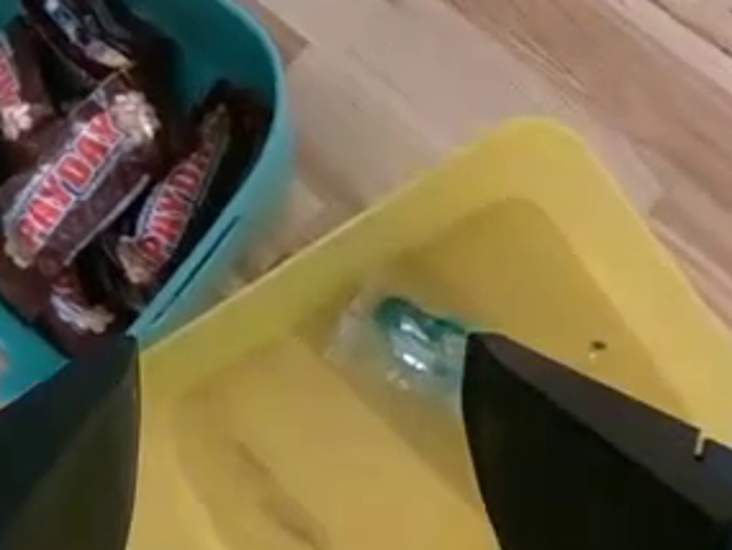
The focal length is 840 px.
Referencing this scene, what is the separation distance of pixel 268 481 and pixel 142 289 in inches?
3.45

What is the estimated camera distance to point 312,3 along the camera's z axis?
333 millimetres

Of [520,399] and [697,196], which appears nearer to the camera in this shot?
[520,399]

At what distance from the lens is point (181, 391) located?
32.1 cm

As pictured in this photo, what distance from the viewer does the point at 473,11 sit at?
324 millimetres

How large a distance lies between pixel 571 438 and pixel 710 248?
0.243m

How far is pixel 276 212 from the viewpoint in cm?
32.7

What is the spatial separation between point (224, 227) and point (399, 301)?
83 mm

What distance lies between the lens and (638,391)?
30.3 centimetres

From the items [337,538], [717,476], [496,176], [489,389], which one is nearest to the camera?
[717,476]

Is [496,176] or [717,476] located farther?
[496,176]

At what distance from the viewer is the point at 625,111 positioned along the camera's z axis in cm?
31.3

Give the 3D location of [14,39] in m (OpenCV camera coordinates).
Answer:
(-0.143, -0.096, 0.318)

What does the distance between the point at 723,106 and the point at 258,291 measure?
17.5 cm

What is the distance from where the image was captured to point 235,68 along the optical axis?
0.307 m

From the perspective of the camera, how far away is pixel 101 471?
8.2cm

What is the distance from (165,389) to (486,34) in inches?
7.19

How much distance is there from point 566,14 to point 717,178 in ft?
0.260

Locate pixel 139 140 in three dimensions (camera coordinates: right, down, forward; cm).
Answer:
(-8.0, -4.8, 28.5)

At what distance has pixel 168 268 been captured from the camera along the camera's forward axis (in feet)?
0.972

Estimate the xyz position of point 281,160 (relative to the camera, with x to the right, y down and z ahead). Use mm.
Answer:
(-30, -40, 288)

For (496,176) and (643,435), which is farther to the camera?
(496,176)

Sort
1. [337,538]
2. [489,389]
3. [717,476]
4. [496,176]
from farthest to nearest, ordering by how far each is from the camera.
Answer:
1. [337,538]
2. [496,176]
3. [489,389]
4. [717,476]
